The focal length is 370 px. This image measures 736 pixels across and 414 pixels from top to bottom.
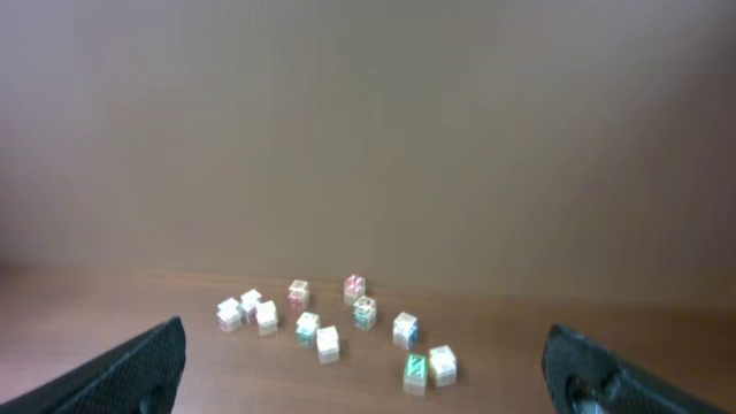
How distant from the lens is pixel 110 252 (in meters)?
0.824

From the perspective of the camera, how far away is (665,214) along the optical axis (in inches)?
23.56

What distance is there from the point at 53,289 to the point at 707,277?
125.4 centimetres

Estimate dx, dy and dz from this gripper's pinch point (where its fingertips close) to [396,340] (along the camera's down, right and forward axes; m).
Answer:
(0.188, 0.053, 0.521)

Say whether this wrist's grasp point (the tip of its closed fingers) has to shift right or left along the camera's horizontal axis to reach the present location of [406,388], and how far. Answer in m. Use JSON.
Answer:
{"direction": "right", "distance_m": 0.061}

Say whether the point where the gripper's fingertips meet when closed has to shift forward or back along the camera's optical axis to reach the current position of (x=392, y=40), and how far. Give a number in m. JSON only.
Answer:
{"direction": "forward", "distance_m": 0.451}

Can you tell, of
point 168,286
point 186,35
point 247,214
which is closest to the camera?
point 186,35

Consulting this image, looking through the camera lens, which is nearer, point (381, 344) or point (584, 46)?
point (584, 46)

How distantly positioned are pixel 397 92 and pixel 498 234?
11.95 inches

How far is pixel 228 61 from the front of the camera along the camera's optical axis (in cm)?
59.7

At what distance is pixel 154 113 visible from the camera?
65.8 cm

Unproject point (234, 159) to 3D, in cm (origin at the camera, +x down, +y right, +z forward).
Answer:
(-8.5, -23.6, 67.5)

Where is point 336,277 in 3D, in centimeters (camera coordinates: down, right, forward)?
(14.5, -5.7, 75.9)

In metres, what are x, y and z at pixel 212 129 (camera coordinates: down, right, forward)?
(-0.135, -0.268, 0.656)

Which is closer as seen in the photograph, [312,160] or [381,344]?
[381,344]

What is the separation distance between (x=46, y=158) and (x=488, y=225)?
2.838 ft

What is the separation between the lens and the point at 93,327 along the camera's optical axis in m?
0.669

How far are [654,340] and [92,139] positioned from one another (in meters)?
1.048

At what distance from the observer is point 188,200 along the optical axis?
2.399 feet

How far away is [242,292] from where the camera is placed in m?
0.749

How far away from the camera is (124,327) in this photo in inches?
26.24

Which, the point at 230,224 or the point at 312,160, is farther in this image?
the point at 230,224

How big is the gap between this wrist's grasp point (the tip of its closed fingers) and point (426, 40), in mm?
531

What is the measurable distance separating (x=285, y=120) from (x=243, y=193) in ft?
0.569

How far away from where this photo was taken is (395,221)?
68.1cm

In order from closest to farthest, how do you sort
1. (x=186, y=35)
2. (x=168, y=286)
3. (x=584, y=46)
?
1. (x=584, y=46)
2. (x=186, y=35)
3. (x=168, y=286)

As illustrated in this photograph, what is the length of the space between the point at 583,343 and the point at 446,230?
0.602 meters
